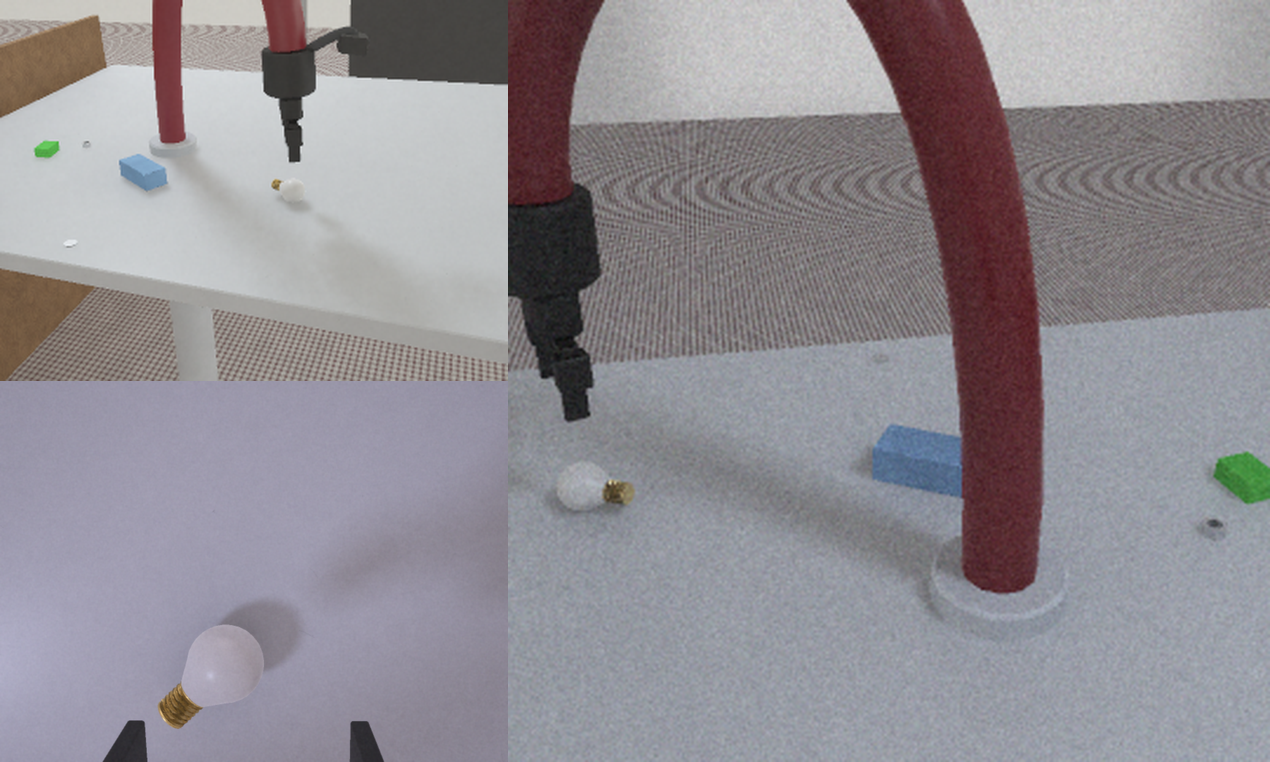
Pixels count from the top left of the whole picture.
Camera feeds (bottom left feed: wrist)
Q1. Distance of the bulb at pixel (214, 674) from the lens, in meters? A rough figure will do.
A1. 0.20 m

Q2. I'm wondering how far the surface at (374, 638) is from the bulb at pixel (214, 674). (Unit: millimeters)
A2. 86 mm

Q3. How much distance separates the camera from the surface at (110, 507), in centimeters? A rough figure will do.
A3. 23 cm

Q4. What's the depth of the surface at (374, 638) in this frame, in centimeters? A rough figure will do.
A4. 23 cm

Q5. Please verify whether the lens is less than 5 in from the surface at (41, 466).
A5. nope

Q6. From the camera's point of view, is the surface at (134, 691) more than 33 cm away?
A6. nope

